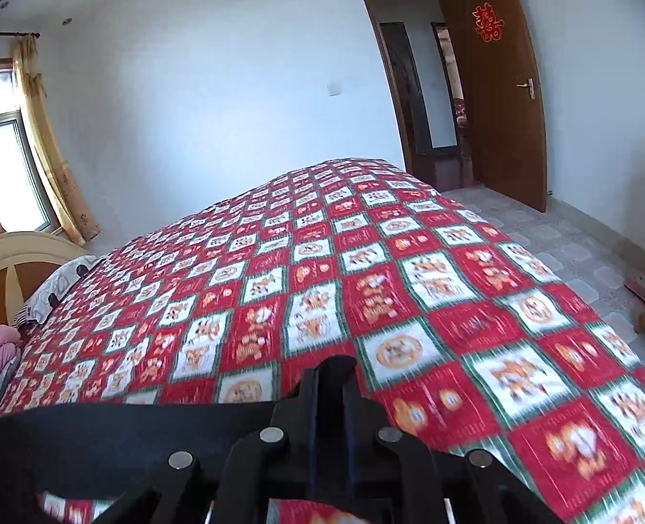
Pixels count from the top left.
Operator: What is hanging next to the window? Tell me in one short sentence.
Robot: A yellowish curtain is hanging next to the window.
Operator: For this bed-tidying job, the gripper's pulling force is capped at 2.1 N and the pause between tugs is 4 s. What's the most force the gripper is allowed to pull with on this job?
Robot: 2.1 N
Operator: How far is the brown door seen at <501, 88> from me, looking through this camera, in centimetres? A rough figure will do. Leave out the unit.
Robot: 168
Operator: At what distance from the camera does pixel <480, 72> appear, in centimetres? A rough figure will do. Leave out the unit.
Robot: 182
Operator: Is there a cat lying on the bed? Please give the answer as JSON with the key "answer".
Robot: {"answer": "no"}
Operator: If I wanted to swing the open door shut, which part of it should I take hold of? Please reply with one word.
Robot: Handle
